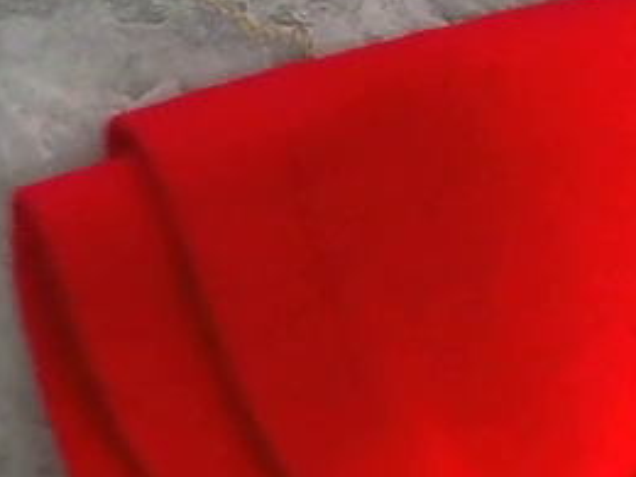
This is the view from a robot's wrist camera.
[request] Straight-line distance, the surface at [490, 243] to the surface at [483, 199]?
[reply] I get 5 millimeters.
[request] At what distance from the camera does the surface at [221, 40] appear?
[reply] About 107 millimeters from the camera.
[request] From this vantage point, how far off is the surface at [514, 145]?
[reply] Looks like 118 millimeters.
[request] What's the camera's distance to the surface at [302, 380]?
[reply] It's about 110 millimeters away.
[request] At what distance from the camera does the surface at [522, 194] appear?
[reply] About 119 millimeters from the camera.
